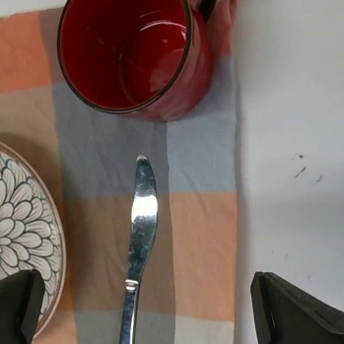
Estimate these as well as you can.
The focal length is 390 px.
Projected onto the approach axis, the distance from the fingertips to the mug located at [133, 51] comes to 0.226 m.
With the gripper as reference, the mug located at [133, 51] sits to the left.
